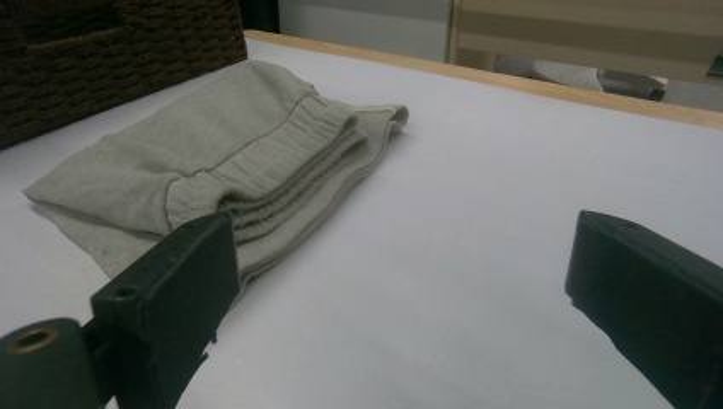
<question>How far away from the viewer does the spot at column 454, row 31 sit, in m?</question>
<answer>Estimated at 1.440 metres.</answer>
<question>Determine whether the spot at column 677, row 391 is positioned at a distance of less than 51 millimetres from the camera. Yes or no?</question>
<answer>no</answer>
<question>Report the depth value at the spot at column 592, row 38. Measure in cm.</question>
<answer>Roughly 121.4 centimetres from the viewpoint.</answer>
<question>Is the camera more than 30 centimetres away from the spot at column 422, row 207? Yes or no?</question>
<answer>no</answer>
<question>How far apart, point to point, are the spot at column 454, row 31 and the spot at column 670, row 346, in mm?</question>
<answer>Best guess: 1571 millimetres.</answer>
